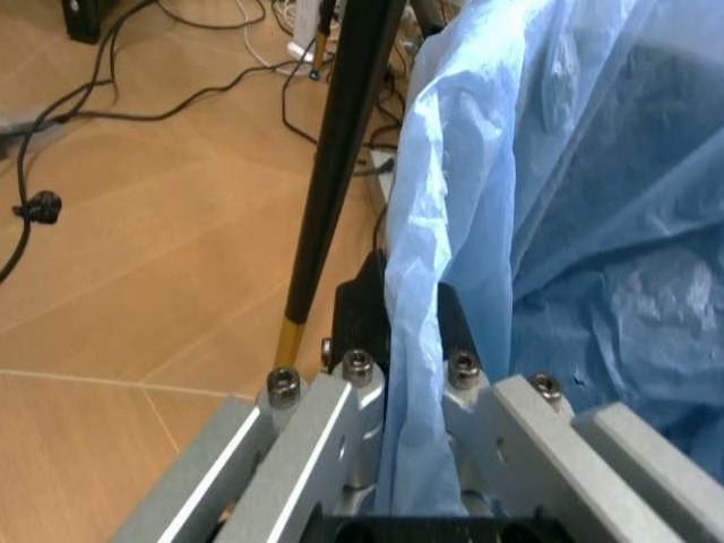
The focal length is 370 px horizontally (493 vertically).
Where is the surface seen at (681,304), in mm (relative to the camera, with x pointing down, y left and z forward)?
(10, -140, 159)

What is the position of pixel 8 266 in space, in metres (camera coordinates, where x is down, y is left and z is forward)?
(-0.007, 0.458, 0.467)

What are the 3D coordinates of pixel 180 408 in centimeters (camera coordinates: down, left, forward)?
(12.0, 21.5, 42.9)

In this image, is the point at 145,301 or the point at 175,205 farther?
the point at 175,205

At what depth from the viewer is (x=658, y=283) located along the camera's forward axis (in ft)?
0.534

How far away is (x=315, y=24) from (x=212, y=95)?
347 mm

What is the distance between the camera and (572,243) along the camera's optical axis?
0.176 m

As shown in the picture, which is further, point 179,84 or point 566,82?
point 179,84

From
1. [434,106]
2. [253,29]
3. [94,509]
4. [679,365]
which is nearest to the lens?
[434,106]

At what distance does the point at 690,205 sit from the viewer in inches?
5.99

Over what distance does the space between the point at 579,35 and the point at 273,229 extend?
0.553m

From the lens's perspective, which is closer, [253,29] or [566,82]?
[566,82]

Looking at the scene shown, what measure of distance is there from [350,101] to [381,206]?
0.420m

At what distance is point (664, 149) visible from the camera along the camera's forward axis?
15.1cm

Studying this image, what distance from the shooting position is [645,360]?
0.164 m

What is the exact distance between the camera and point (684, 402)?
158 mm

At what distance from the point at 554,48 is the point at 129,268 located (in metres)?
0.556

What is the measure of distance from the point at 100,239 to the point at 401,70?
0.964 metres

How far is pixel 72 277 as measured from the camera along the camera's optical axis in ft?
1.589

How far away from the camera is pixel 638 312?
16.7 centimetres

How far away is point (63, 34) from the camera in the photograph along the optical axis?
2.695ft

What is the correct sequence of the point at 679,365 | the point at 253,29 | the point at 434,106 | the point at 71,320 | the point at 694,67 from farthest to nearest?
the point at 253,29 → the point at 71,320 → the point at 679,365 → the point at 694,67 → the point at 434,106

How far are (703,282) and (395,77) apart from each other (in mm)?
1115
